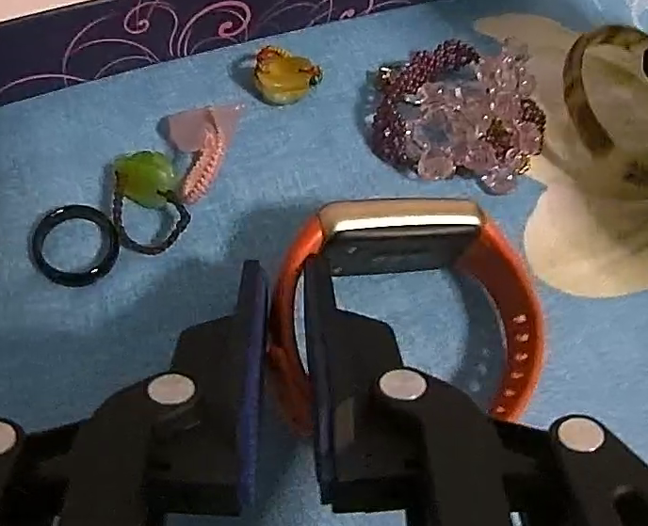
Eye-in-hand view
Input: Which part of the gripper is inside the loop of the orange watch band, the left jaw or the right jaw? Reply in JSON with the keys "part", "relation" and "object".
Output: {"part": "right jaw", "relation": "inside", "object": "loop of the orange watch band"}
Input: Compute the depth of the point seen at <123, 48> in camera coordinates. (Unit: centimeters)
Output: 15.5 cm.
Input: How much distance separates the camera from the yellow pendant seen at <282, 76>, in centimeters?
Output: 16.7 cm.
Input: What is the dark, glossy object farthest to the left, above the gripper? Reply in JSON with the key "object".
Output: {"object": "ring"}
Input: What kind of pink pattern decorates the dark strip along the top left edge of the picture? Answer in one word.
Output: Swirls
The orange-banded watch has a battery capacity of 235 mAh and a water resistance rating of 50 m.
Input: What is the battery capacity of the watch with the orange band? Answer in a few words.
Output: 235 mAh
